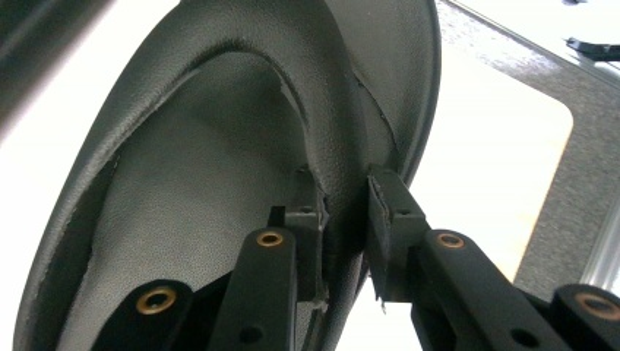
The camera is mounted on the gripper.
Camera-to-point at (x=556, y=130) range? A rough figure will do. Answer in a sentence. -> Along the camera's viewing axis, the point at (x=556, y=130) is 37 cm out.
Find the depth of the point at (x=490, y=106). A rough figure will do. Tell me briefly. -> The scene depth at the point at (x=490, y=106) is 36 cm.
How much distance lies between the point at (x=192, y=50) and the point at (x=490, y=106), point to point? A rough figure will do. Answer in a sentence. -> The estimated distance from the point at (x=490, y=106) to the point at (x=192, y=50) is 35 cm.
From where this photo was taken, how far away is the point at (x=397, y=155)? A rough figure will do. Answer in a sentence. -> The range from the camera to the point at (x=397, y=155) is 15 cm.
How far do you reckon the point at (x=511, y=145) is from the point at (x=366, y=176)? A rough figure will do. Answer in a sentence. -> The distance separating the point at (x=511, y=145) and the point at (x=366, y=176) is roughly 33 cm.
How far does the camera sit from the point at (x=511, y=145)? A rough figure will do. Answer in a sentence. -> The estimated depth of the point at (x=511, y=145) from the camera is 35 cm.
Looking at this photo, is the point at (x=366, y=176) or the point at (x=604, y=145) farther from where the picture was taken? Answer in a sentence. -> Comparing how far the point at (x=366, y=176) and the point at (x=604, y=145) are from the camera, the farther is the point at (x=604, y=145).
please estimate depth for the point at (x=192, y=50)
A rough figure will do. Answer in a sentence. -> The z-distance from the camera to the point at (x=192, y=50) is 10 cm.
